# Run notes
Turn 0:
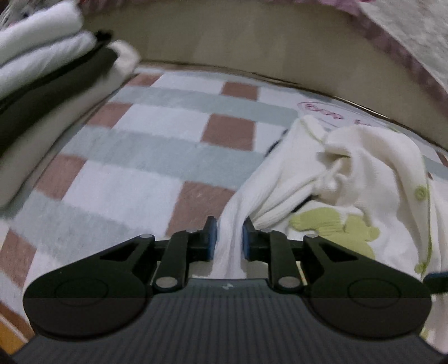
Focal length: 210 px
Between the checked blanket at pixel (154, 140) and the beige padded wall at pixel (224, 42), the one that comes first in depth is the checked blanket.
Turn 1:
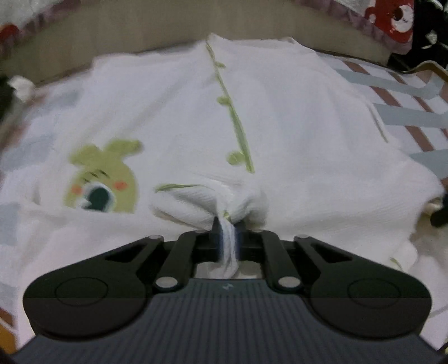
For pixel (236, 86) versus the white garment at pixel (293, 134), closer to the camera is the white garment at pixel (293, 134).
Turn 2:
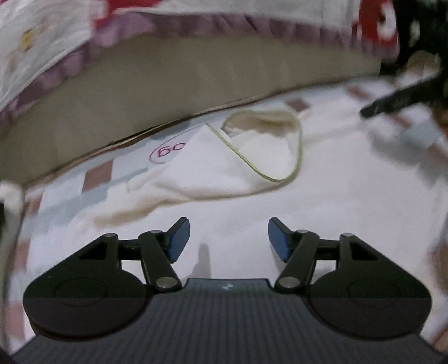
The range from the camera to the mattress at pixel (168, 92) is 38 cm.
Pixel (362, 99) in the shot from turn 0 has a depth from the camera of 39 cm.
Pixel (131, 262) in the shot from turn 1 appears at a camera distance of 7 cm.
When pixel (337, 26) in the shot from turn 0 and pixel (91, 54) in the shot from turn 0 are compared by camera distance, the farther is pixel (337, 26) in the shot from turn 0.
